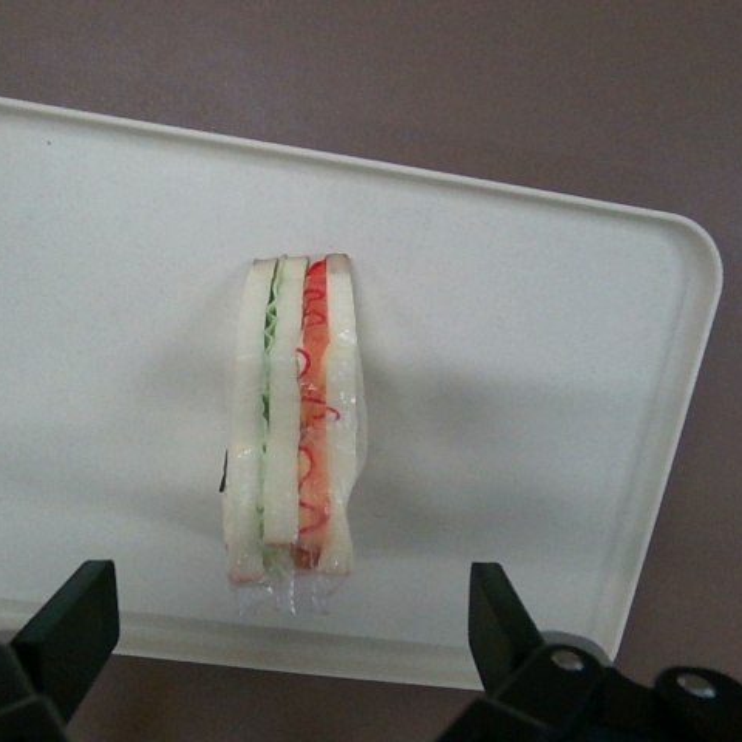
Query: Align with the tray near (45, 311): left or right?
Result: Left.
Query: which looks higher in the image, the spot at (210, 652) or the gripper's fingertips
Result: The gripper's fingertips.
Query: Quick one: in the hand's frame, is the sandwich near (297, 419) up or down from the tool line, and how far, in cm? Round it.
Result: 3 cm up.
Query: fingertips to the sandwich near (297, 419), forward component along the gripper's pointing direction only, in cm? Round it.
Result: About 6 cm.
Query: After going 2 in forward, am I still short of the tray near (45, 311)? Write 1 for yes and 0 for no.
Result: 1
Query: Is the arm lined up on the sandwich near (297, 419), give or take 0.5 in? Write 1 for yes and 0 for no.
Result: 0
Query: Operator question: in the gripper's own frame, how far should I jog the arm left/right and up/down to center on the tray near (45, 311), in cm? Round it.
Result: 13 cm left, 6 cm up.
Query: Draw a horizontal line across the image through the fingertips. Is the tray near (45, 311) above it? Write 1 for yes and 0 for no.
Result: 1.
